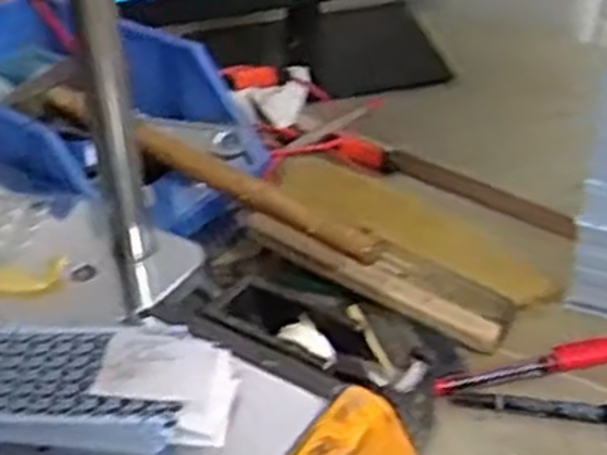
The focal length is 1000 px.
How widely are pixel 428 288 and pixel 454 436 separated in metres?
0.109

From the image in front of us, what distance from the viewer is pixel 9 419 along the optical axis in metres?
0.467

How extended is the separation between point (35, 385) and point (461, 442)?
243mm

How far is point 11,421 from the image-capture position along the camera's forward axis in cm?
46.6

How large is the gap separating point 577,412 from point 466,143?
13.17 inches

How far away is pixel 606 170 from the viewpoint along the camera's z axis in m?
0.601

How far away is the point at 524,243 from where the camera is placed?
707 mm

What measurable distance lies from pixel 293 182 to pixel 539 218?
0.588 feet

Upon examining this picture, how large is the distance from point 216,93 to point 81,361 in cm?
29.5

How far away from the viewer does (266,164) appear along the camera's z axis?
0.731 m

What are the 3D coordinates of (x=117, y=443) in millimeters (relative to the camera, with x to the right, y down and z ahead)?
(-88, 102, 461)

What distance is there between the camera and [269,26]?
0.958 metres

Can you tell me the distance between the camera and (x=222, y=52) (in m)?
0.990

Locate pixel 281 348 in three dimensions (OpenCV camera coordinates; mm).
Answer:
(-13, 66, 539)

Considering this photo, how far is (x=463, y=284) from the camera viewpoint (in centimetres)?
65.4

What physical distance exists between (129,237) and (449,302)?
207 mm

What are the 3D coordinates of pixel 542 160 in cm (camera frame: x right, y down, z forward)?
(19.0, -5.3, 82.8)

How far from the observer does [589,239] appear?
629mm
